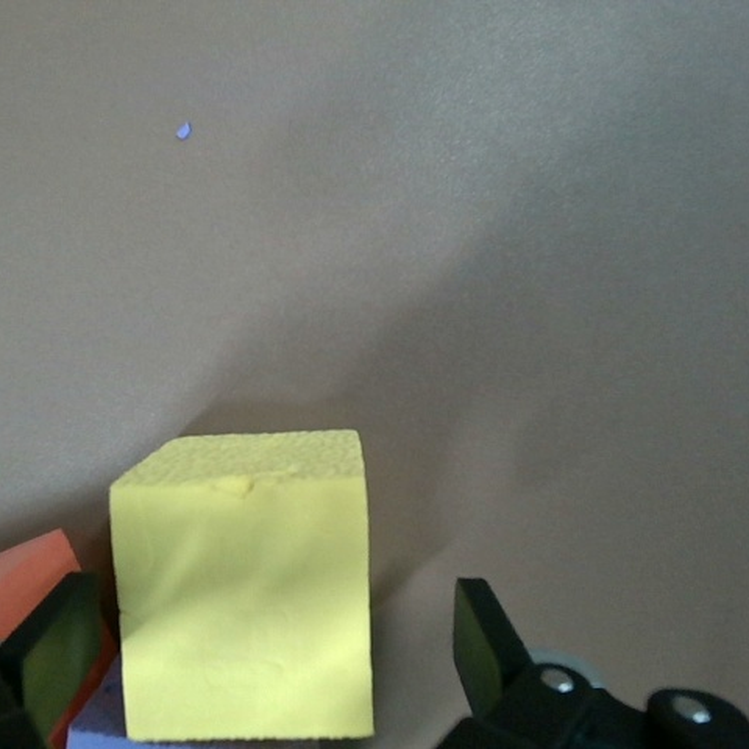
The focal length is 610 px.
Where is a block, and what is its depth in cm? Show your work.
Location: (242, 534)
Endpoints: (118, 590), (367, 583)
Size in pixels = √((367 − 118)² + (590 − 583)²) = 249 px
Actual size ≈ 5.7 cm
Distance from the camera = focal length × actual size ÷ size in pixels = 610 × 5.7 ÷ 249 = 14.0 cm
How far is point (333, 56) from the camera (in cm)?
18.2
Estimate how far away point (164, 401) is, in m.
0.194
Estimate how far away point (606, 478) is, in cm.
19.2
